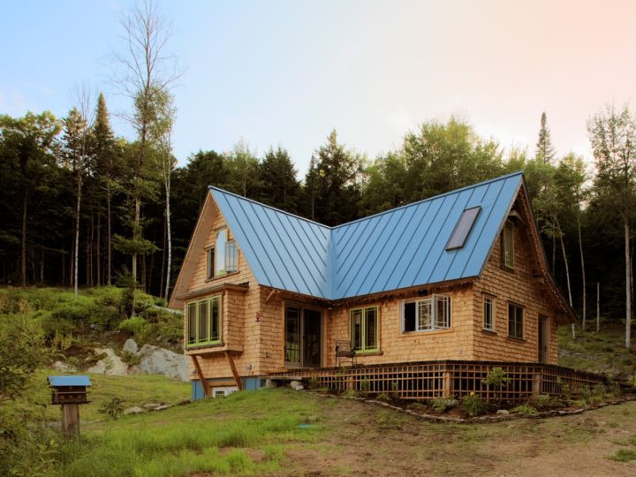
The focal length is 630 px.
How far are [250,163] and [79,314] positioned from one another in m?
26.2

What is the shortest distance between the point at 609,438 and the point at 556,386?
559cm

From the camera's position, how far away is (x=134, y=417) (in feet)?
58.8

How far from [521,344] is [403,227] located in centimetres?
599

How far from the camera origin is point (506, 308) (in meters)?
20.7

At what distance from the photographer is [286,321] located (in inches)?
889

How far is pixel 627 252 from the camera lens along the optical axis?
127 feet

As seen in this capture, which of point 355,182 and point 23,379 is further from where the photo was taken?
point 355,182

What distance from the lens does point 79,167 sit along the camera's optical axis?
47.7 metres

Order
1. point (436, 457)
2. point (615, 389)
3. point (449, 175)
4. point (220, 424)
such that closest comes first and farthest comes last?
point (436, 457) → point (220, 424) → point (615, 389) → point (449, 175)

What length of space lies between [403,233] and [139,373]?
50.3ft

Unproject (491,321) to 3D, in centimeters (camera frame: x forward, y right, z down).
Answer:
(1979, 550, 262)

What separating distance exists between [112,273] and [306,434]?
158 feet

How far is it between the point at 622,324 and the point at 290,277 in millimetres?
34653

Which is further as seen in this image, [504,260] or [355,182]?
[355,182]

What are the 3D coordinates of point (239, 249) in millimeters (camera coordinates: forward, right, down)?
(22221, -2773, 392)

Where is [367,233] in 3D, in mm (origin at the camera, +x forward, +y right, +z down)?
(25206, 2012, -196)

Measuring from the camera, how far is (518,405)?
51.1 ft

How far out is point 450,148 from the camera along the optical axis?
51119mm

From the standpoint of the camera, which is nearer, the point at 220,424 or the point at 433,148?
the point at 220,424

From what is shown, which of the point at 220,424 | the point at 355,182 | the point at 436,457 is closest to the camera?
the point at 436,457

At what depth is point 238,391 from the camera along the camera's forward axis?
20.0m

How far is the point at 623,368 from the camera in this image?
3299 centimetres
